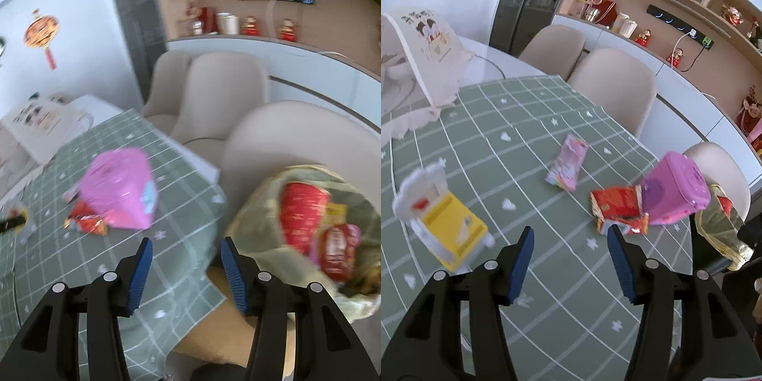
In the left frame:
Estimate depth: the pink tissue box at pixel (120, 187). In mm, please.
182 mm
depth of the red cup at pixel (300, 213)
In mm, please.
185 mm
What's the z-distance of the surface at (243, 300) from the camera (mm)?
67 mm
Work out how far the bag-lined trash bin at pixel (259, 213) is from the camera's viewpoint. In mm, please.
200 mm
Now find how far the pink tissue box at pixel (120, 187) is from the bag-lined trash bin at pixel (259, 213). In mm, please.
158 mm
